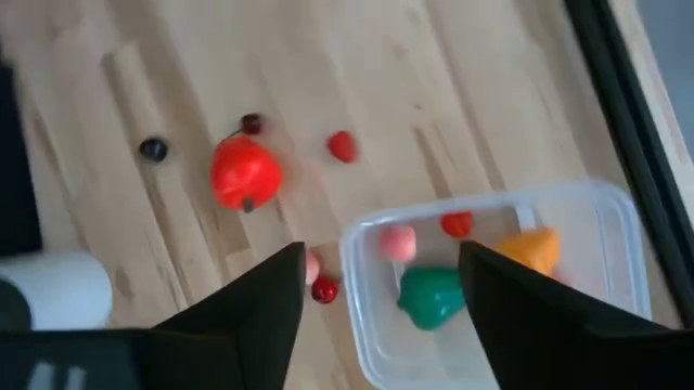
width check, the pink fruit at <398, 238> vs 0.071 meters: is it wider No
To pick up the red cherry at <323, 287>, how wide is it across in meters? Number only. 0.024
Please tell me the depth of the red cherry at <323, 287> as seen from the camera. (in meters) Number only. 0.305
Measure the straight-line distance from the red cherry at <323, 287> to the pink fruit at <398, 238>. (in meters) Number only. 0.081
